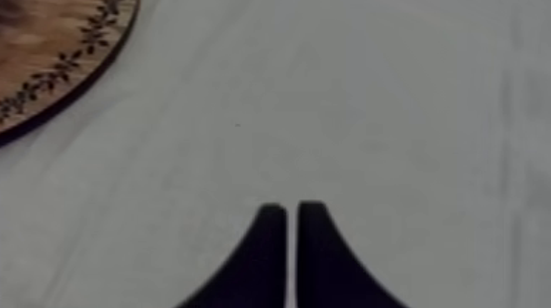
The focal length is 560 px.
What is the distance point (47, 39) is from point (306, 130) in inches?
7.56

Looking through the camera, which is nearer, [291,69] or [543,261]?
[543,261]

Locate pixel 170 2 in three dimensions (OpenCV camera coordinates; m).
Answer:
(-0.083, -0.116, 0.413)

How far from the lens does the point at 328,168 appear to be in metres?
0.336

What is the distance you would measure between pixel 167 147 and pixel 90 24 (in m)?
0.118

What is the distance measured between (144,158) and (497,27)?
330mm

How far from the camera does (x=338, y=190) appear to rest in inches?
12.92

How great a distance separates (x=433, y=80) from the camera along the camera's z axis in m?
0.401

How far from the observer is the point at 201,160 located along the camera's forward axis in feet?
1.068

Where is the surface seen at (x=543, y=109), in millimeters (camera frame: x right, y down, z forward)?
(212, -34, 403)

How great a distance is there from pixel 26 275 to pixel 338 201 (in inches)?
7.11

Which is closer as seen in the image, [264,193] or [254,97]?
[264,193]

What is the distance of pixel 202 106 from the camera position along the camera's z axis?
0.352 m

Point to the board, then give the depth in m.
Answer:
[33,22], 0.370 m

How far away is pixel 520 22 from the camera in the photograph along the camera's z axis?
47.2 cm

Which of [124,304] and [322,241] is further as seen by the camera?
[124,304]

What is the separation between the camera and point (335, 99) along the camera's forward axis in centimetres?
37.3

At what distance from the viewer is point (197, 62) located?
1.237 feet
